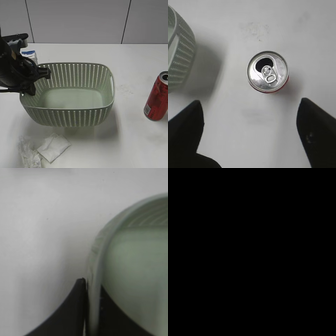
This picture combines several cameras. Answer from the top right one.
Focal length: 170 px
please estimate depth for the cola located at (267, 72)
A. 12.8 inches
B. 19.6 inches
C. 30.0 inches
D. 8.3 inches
D. 8.3 inches
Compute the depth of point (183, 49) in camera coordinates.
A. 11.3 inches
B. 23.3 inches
A. 11.3 inches
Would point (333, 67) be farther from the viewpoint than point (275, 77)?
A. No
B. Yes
B. Yes
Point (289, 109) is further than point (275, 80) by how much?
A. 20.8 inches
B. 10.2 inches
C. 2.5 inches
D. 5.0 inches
D. 5.0 inches
